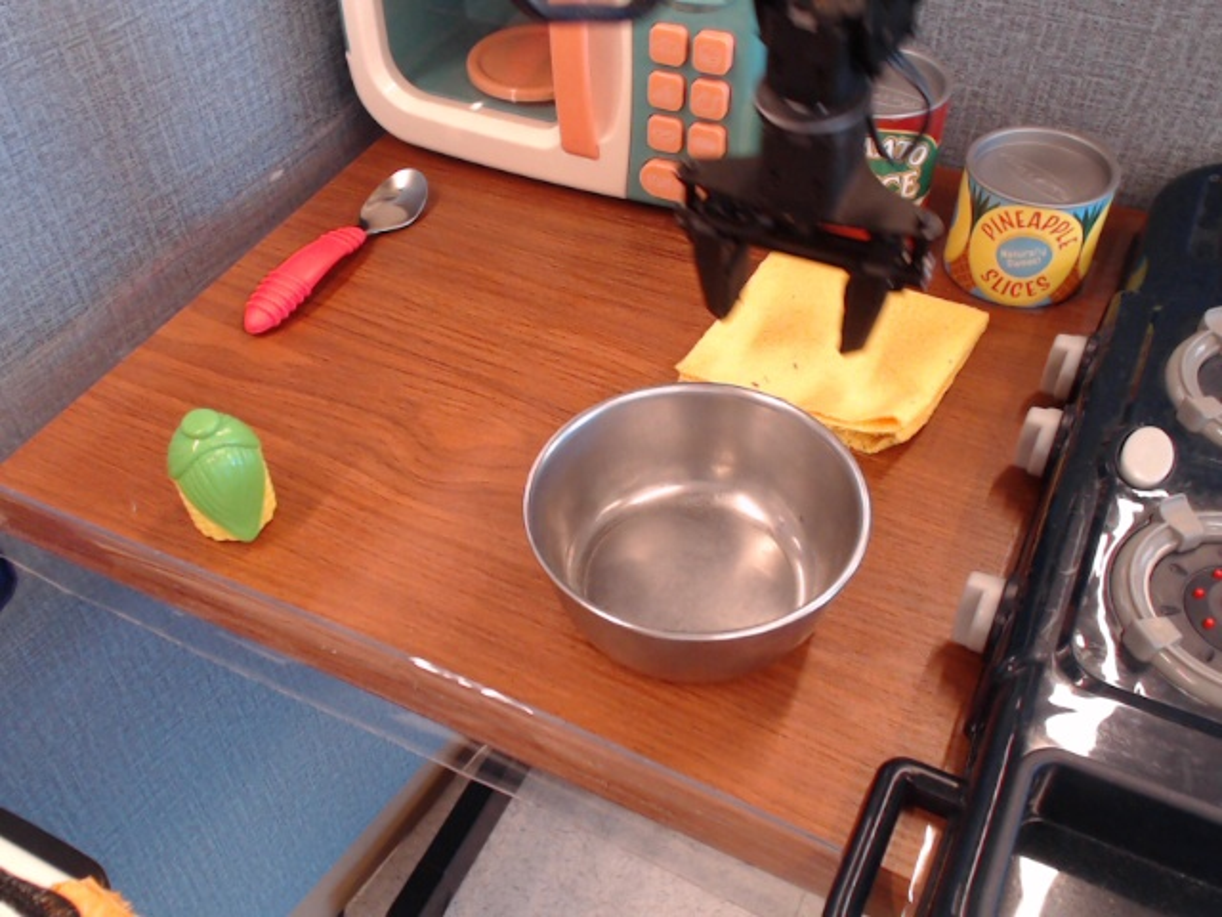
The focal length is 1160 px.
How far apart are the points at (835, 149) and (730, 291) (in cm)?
9.6
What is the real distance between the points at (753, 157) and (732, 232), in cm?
3.0
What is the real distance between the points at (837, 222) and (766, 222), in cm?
3.5
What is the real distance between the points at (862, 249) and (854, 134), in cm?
4.3
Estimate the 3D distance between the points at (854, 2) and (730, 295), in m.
0.144
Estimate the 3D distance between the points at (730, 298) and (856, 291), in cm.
6.4
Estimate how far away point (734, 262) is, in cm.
47.8
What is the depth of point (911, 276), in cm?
43.8
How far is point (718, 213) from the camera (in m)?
0.452
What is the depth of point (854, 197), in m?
0.431
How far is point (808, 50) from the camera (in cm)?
37.5
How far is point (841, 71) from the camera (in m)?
0.377
